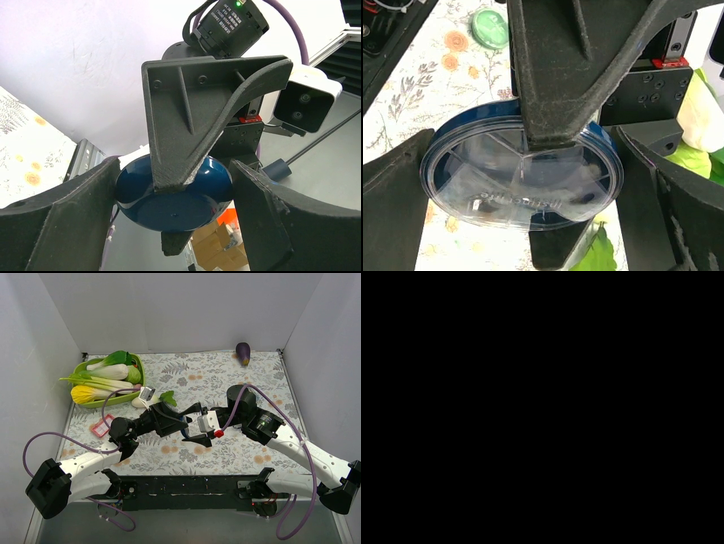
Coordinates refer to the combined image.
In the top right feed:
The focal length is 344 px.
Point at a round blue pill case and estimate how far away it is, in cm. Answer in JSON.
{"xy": [474, 186], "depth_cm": 12.5}
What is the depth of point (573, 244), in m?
0.147
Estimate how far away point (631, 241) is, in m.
0.115
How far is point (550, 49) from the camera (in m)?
0.111
